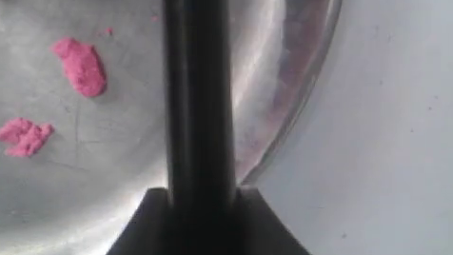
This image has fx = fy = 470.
> Find the true width of the pink dough located at (84, 68). Answer in cm. Just the number.
1.3
> How long would the pink dough located at (84, 68) be if I held it up to a ruler? Answer in cm. Just the number.
2.2
> What's the camera depth reading for the pink dough located at (84, 68)? Answer in cm. Just the number.
16.4
